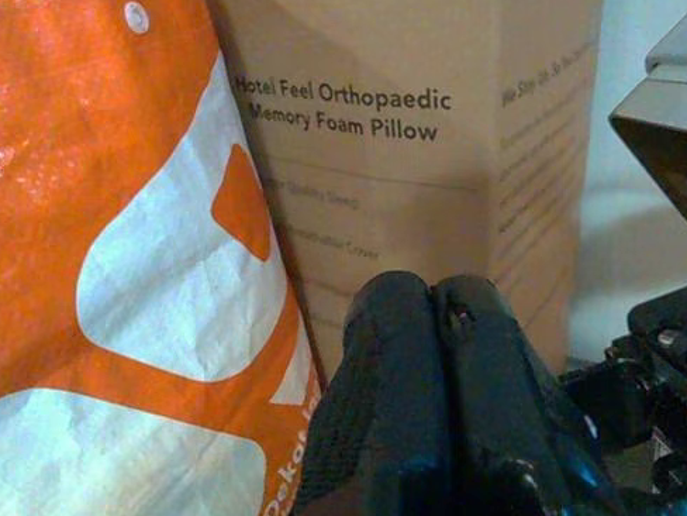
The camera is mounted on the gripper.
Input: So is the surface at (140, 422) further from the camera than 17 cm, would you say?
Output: yes
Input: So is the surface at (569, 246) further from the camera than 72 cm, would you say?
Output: no
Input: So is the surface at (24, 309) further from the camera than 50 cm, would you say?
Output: no
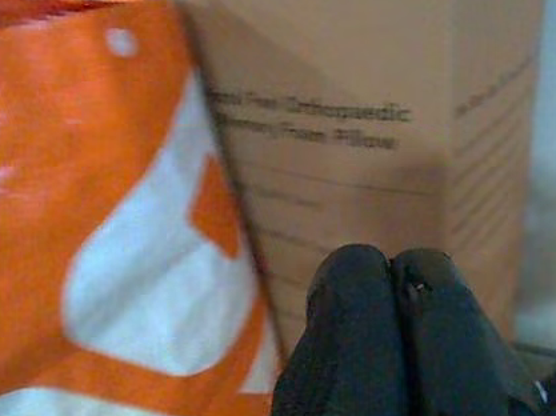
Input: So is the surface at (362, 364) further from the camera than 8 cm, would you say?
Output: no
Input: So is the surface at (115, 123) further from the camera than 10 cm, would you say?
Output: yes
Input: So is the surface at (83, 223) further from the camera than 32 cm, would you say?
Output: no
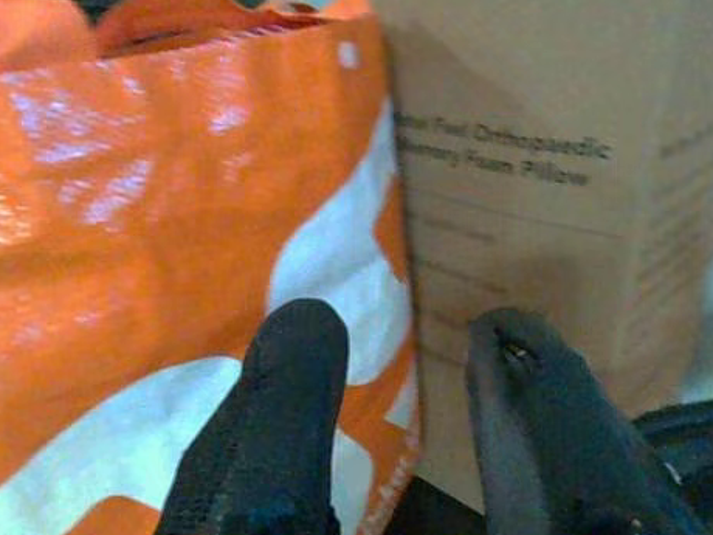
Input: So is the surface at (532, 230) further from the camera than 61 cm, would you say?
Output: no
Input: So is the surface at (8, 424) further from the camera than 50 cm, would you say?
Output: no
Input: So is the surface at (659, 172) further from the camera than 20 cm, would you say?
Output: yes
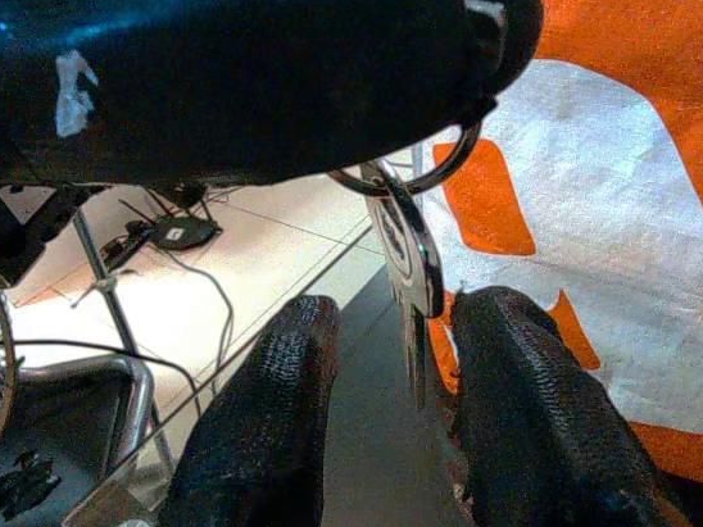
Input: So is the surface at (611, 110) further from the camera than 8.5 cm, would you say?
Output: yes
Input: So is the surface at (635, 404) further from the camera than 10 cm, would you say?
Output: yes
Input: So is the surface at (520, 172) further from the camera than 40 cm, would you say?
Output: no
